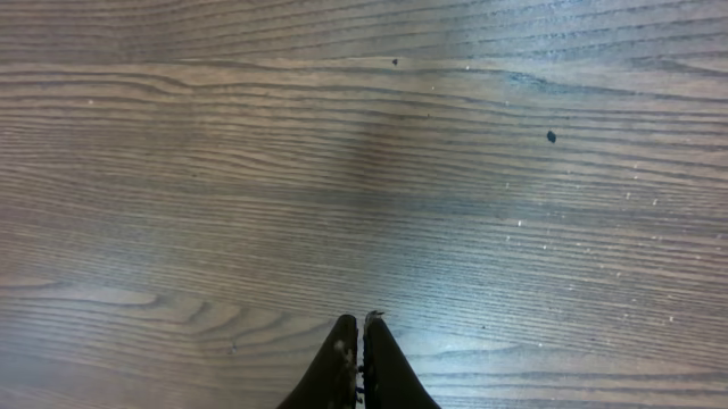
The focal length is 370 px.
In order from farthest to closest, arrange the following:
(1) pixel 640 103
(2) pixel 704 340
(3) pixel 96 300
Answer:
(3) pixel 96 300
(2) pixel 704 340
(1) pixel 640 103

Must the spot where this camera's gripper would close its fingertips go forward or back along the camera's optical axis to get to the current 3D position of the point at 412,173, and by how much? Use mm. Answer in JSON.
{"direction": "forward", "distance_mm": 112}

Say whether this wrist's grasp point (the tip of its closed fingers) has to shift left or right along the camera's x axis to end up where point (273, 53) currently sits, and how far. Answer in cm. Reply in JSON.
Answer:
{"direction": "left", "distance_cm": 5.0}

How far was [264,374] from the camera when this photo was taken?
27.9 centimetres

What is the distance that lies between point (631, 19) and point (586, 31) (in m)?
0.019

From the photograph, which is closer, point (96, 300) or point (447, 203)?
point (447, 203)

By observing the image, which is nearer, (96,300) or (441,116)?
(441,116)

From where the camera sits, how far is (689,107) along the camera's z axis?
170 millimetres

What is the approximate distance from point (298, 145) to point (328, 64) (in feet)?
0.161

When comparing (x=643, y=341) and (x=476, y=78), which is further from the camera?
(x=643, y=341)

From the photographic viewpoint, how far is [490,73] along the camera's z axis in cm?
18.4

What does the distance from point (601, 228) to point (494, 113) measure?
0.278 feet

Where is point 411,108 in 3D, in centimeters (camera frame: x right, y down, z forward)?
(2.4, -5.2, 19.7)

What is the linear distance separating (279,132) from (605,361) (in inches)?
9.32

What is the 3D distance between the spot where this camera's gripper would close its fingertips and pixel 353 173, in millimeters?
131

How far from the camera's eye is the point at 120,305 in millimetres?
288

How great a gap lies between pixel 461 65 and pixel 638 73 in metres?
0.081

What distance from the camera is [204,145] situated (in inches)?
9.04

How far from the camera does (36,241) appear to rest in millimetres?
286

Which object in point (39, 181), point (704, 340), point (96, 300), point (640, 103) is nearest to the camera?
point (640, 103)

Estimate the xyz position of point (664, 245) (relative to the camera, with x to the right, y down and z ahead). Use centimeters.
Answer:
(15.7, 2.1, 19.1)

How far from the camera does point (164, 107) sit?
0.227 metres

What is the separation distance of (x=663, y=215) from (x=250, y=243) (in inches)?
9.31

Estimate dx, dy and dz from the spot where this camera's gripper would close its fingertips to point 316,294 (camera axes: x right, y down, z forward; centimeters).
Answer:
(-3.1, 2.6, 15.1)

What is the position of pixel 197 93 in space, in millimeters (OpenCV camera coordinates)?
(-100, -67, 220)

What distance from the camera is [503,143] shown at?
193 millimetres

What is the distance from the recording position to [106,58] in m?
0.225
